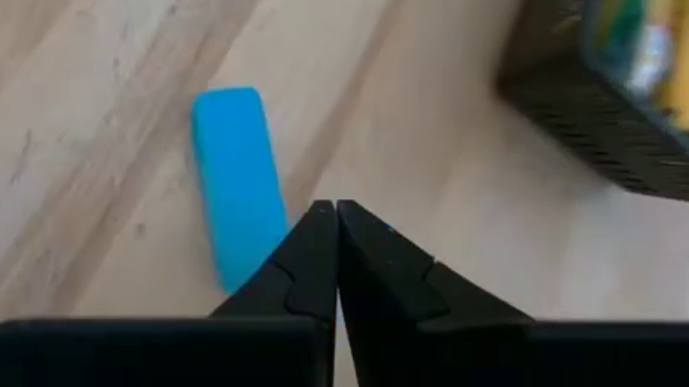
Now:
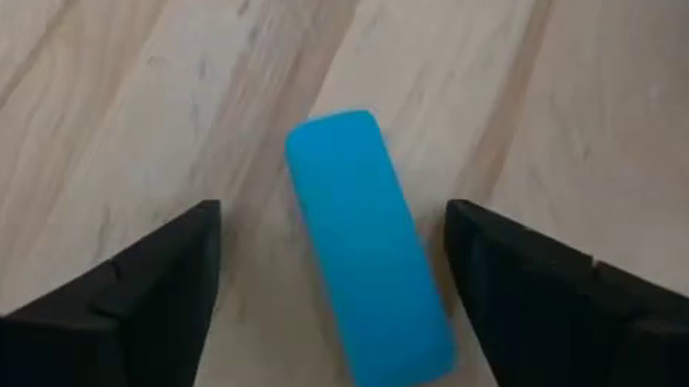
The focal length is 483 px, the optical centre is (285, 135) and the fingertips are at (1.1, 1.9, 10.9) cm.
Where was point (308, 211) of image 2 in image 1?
[204, 163]
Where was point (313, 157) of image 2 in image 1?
[213, 120]
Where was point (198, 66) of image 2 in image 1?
[122, 26]
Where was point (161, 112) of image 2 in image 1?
[86, 59]
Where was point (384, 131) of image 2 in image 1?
[266, 107]
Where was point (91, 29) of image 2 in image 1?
out of view
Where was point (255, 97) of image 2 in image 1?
[168, 62]
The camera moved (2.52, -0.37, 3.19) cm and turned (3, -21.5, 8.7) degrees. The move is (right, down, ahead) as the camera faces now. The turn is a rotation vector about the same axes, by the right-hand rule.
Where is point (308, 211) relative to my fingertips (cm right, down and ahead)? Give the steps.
Same point in image 1: (204, 163)
Lens distortion: small
Corrected for the turn = (204, 163) rotated by (-3, 21.5, -8.7) degrees = (394, 187)
Disparity in x = 394 - 308 = 86 px
Pixels from centre = 394 - 285 = 109 px
Depth = (focal length * move right - pixels from centre * move ahead) / disparity = (483 * 2.52 - 109 * 3.19) / 86 = (1217.16 - 347.71) / 86 = 869.45 / 86 = 10.1 cm
Right of the camera = (x - centre x) * depth / focal length = (308 - 285) * 10.1 / 483 = 0.5 cm
Down from the camera = (y - centre y) * depth / focal length = (211 - 135) * 10.1 / 483 = 1.6 cm
Offset = (right, down, depth) - fingertips = (0.5, 1.6, 10.1) - (1.1, 1.9, 10.9) = (-0.6, -0.3, -0.8) cm
Is that point where the fingertips would close? yes
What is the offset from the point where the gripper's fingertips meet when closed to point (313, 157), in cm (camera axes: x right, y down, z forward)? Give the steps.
Same point in image 1: (213, 120)
Lens distortion: small
Corrected for the turn = (213, 120) rotated by (-3, 21.5, -8.7) degrees = (397, 143)
Disparity in x = 397 - 313 = 84 px
Pixels from centre = 397 - 285 = 112 px
Depth = (focal length * move right - pixels from centre * move ahead) / disparity = (483 * 2.52 - 112 * 3.19) / 84 = (1217.16 - 357.28) / 84 = 859.88 / 84 = 10.2 cm
Right of the camera = (x - centre x) * depth / focal length = (313 - 285) * 10.2 / 483 = 0.6 cm
Down from the camera = (y - centre y) * depth / focal length = (157 - 135) * 10.2 / 483 = 0.5 cm
Offset = (right, down, depth) - fingertips = (0.6, 0.5, 10.2) - (1.1, 1.9, 10.9) = (-0.5, -1.4, -0.7) cm
Is that point where the fingertips would close? maybe
